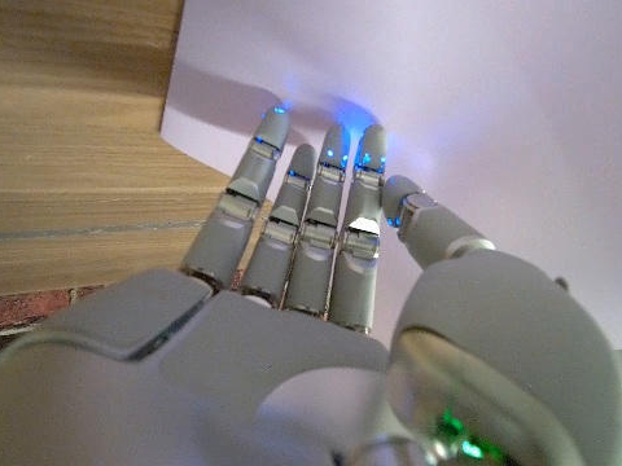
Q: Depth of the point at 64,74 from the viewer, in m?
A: Roughly 0.164 m from the viewpoint.
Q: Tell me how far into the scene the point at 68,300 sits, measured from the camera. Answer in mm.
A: Close to 535 mm.
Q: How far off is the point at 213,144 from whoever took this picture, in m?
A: About 0.218 m.
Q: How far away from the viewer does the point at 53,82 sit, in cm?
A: About 16.7 cm from the camera.
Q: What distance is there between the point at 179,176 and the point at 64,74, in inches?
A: Close to 4.1 in.
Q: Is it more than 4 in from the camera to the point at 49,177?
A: yep
